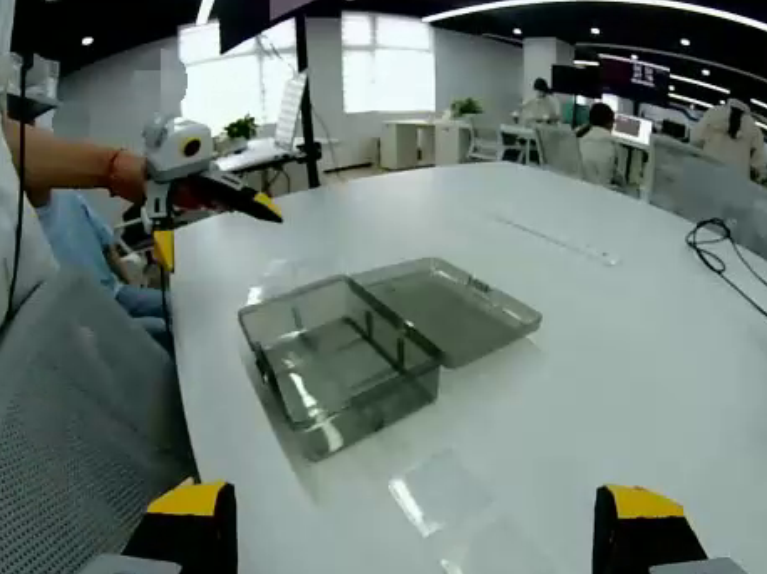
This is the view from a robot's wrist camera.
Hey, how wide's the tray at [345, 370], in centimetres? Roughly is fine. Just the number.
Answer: 13
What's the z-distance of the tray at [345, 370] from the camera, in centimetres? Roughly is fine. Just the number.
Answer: 30
